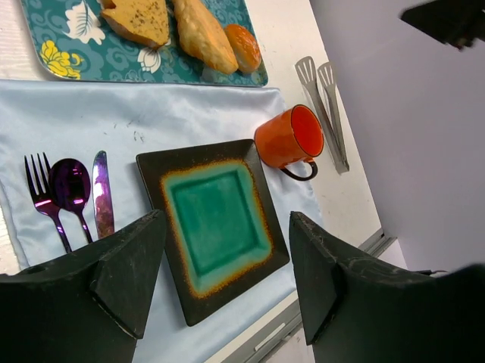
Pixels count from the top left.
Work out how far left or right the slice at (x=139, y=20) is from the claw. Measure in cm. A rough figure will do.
12 to the left
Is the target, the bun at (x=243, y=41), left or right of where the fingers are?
right
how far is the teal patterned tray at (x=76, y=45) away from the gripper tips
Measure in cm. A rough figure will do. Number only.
31
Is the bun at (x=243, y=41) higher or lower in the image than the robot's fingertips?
higher
